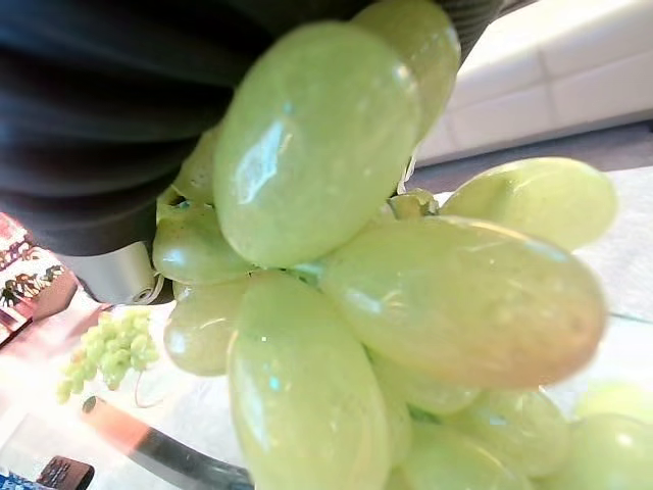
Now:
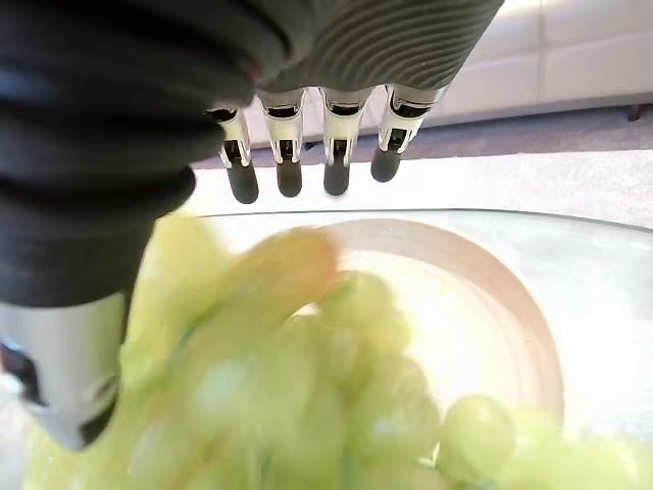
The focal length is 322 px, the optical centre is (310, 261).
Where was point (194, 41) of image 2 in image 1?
on the gripper
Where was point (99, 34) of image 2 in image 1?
on the gripper
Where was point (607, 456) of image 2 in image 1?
out of view
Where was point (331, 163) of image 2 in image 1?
moved
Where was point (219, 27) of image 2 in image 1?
on the gripper
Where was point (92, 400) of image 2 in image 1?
on the gripper
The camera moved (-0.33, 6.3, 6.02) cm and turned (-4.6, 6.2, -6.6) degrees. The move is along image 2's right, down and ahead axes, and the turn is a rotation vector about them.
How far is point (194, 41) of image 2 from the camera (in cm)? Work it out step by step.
Same point in image 1: it moves with the camera, so can't triangulate
Depth by eye ≈ 4.9 cm
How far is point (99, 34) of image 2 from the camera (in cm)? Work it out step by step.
Same point in image 1: it moves with the camera, so can't triangulate
Depth by eye ≈ 4.2 cm
